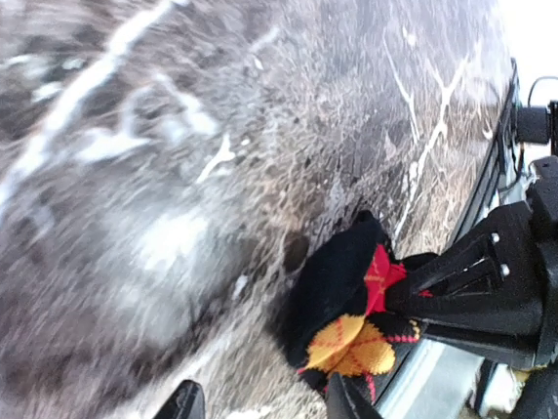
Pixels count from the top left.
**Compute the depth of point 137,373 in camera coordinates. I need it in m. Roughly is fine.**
0.09 m

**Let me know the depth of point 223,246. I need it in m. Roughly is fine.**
0.11 m

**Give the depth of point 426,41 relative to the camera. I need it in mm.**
203 mm

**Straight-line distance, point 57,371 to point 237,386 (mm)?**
73 mm

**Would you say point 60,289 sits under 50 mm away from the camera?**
no

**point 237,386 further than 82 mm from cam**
yes

